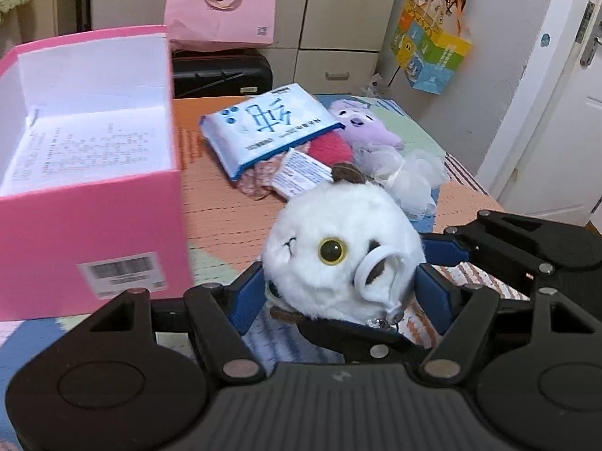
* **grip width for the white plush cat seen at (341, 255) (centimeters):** 6.3
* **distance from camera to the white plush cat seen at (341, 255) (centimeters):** 13.2
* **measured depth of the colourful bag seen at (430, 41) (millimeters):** 853
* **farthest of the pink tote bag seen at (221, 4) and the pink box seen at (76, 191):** pink tote bag
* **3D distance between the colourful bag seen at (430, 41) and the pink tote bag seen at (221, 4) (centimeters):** 58.2
